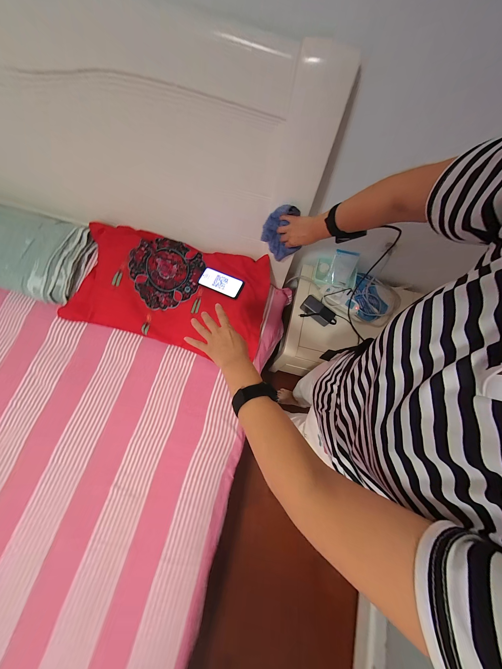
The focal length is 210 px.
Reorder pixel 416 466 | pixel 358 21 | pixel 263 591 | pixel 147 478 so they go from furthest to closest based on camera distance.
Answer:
pixel 263 591 > pixel 147 478 > pixel 358 21 > pixel 416 466

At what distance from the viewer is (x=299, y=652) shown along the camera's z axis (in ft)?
3.577

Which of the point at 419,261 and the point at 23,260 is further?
the point at 23,260

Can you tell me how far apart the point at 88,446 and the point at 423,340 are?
3.107ft

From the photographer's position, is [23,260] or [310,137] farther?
[23,260]

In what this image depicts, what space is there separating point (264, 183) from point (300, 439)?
0.779 m

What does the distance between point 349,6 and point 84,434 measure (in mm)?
1137

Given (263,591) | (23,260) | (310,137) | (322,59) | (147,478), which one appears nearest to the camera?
(322,59)

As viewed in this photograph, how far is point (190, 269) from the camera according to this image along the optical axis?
830mm

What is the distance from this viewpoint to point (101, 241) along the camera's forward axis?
83.6 cm

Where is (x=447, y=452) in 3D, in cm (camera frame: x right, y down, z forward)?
(14.8, 8.9, 16.0)

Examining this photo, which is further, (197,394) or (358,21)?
(197,394)

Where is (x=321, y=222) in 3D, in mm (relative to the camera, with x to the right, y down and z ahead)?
(164, -262, 494)

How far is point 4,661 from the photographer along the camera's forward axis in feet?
1.901

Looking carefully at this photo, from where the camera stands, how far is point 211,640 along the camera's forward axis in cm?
108.6

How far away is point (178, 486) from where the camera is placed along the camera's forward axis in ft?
2.178

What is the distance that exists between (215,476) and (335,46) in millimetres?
1049

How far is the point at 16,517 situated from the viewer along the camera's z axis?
65.8cm

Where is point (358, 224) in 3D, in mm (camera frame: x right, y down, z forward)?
(214, -218, 422)

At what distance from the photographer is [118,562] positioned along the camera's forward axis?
23.19 inches

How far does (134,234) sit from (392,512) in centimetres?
99.9

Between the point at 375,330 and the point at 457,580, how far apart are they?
826 millimetres

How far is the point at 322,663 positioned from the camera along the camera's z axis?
1.066m
